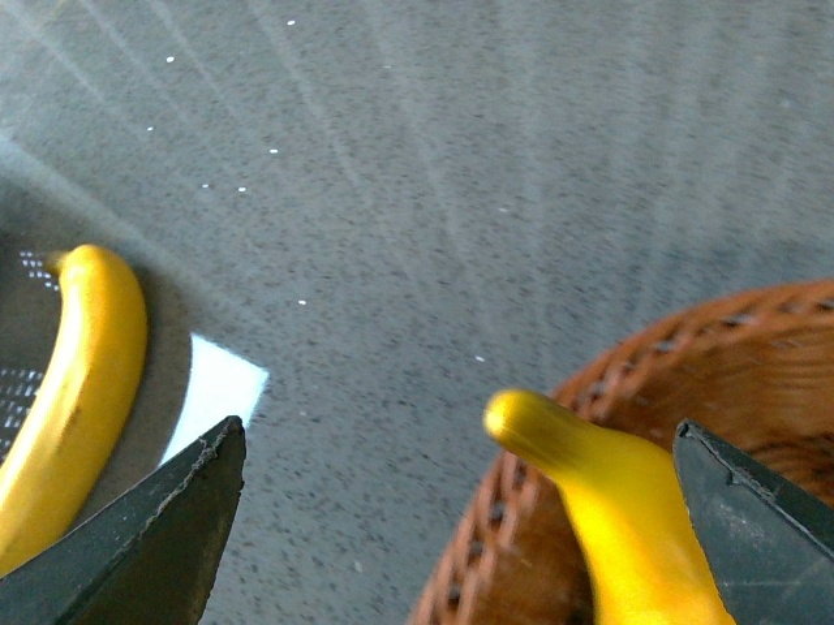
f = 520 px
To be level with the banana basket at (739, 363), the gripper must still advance 2.1 inches.
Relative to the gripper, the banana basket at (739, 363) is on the right.
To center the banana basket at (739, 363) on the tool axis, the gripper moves 3.6 inches to the right and 0.8 inches down.
